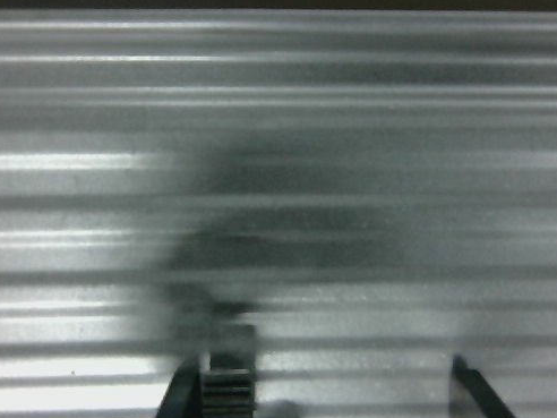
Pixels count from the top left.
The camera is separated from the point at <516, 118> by 5.3 inches.
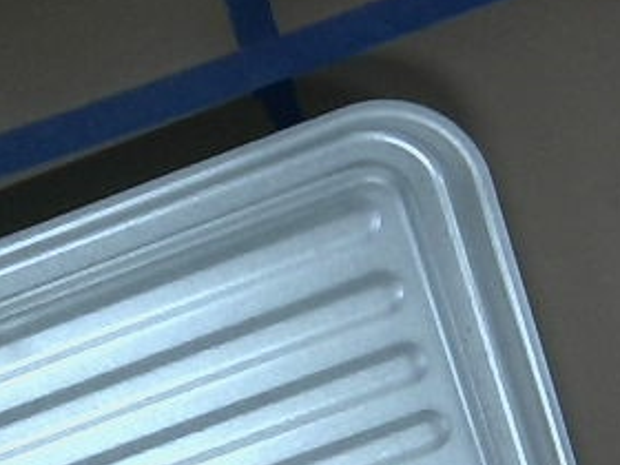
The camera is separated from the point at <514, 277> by 10.2 inches.
